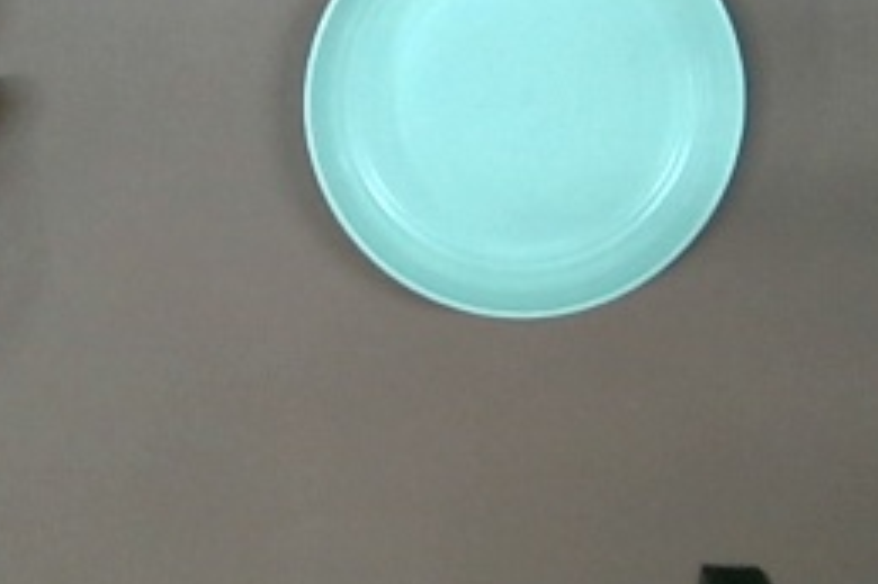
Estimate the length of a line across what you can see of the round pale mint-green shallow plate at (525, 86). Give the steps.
Physical span ≈ 20.0 cm
Opposite edges: (305, 101), (744, 101)
Span in pixels = 744 - 305 = 439 px
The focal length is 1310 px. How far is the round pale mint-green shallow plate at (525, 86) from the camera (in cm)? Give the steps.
Distance from the camera = focal length · physical span / span in pixels = 1310 · 20.0 / 439 = 59.7 cm
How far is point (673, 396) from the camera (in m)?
0.64
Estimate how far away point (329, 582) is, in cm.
67.0
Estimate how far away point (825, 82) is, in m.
0.61
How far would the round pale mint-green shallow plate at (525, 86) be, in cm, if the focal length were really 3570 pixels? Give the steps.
Distance from the camera = focal length · physical span / span in pixels = 3570 · 20.0 / 439 = 162.6 cm
